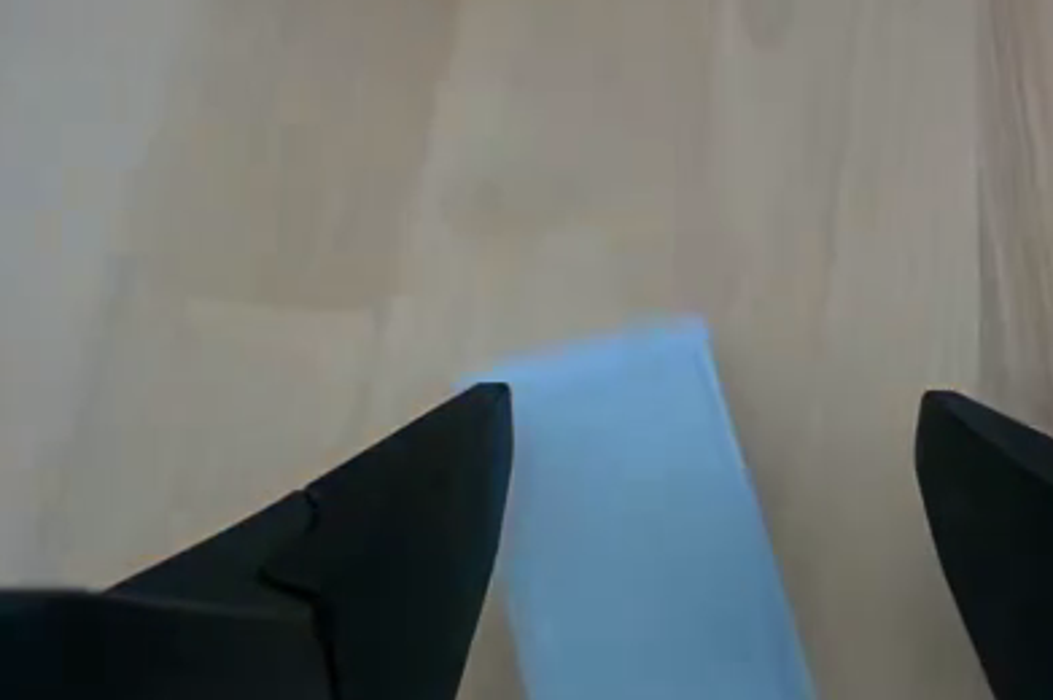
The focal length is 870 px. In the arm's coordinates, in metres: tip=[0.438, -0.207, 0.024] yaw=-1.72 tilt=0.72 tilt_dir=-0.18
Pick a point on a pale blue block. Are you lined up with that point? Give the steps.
Pale blue block: at (636, 520)
Going straight down, the gripper lands at: (696, 452)
Offset right in the picture ≈ -0.009 m
Offset up in the picture ≈ -0.009 m
Picture right, in the arm's axes = (cos(yaw), sin(yaw)) = (cos(-1.72), sin(-1.72)) = (-0.149, -0.989)
Picture up, in the arm's axes = (-sin(yaw), cos(yaw)) = (0.989, -0.149)
Move = offset right · picture right + offset up · picture up = -0.009 · (-0.149, -0.989) + (-0.009) · (0.989, -0.149) = (-0.008, 0.010) m
Goal = tip + move = (0.438, -0.207) + (-0.008, 0.010) = (0.430, -0.197) m
Distance to move = √((-0.008)² + 0.010²) = 0.013 m
Lined up (within 0.02 m)? 0.013 < 0.02, so yes
